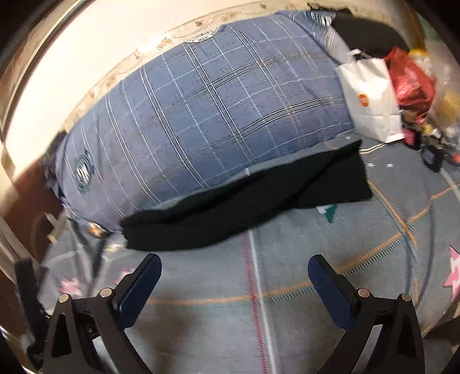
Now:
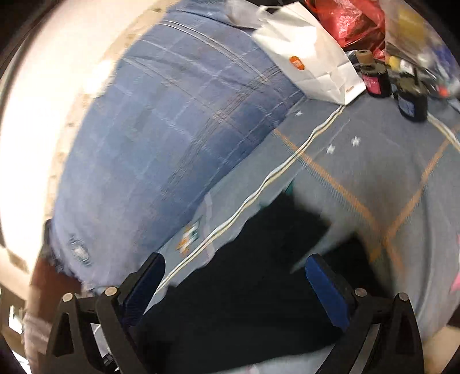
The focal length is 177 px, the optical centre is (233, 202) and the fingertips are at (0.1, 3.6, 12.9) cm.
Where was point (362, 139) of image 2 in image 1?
[394, 166]
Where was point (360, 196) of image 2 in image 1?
[387, 197]
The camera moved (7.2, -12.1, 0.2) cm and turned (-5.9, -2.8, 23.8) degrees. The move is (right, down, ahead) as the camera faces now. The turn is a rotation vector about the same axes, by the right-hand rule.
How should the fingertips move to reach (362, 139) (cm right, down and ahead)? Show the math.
Match in image 1: (394, 166)
Lens distortion: too large to triangulate
Estimated depth ≈ 20.2 cm
Right of the camera ≈ 19.7 cm
Down from the camera ≈ -9.5 cm
Offset = (right, down, depth) − fingertips = (19.7, -9.5, 20.2) − (0.1, 3.6, 12.9) = (19.6, -13.1, 7.3) cm
Would closing now pinch that exact spot? no
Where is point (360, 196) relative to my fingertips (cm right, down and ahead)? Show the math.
Match in image 1: (387, 197)
Lens distortion: too large to triangulate
Estimated depth ≈ 18.0 cm
Right of the camera ≈ 16.0 cm
Down from the camera ≈ -0.8 cm
Offset = (right, down, depth) − fingertips = (16.0, -0.8, 18.0) − (0.1, 3.6, 12.9) = (15.9, -4.4, 5.1) cm
Would closing now pinch that exact spot? no
